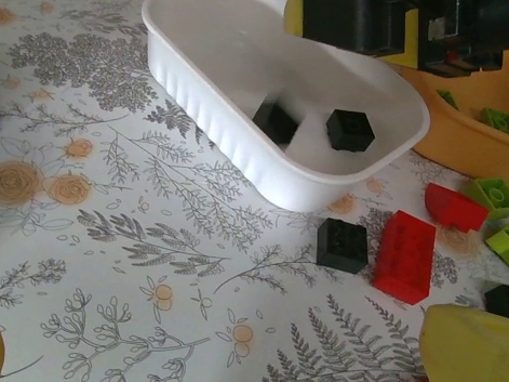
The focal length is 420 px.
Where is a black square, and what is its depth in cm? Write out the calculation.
Position in the image: (348, 128)
Opposite edges: (327, 130), (372, 130)
Size in pixels = 372 - 327 = 45 px
Physical size ≈ 3.8 cm
Distance = focal length · physical size / size in pixels = 420 · 3.8 / 45 = 35.5 cm
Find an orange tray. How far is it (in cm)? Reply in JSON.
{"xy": [464, 144], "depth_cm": 36.4}
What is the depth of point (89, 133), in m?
0.347
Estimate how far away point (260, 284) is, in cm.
29.6
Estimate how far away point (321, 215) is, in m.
0.341
